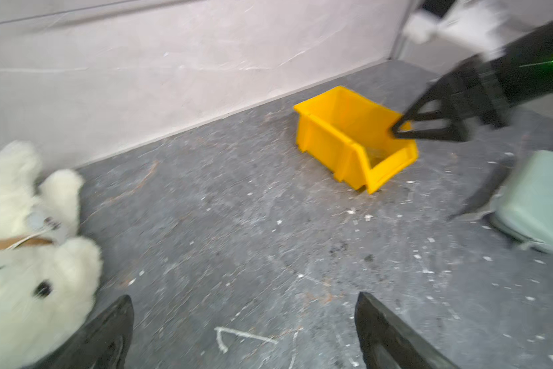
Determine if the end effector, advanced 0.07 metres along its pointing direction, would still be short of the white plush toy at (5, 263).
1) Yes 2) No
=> 1)
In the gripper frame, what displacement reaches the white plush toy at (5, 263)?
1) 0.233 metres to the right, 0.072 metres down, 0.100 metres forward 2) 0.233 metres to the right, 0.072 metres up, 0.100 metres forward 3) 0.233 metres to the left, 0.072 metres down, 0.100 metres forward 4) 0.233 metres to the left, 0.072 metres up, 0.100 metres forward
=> 3)
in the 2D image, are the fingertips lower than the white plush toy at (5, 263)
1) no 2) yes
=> 2)
